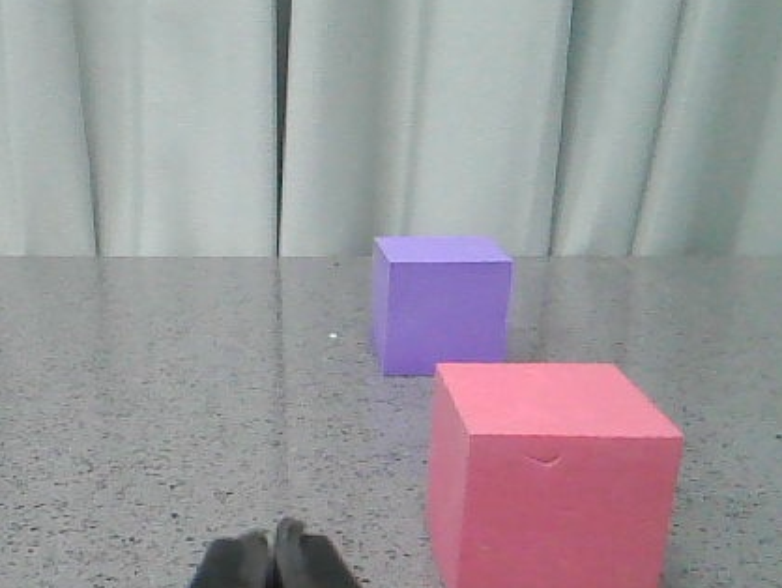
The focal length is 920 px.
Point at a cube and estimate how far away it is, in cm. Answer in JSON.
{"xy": [552, 455], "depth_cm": 25.6}
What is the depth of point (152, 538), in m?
0.322
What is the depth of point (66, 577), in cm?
29.9
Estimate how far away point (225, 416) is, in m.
0.424
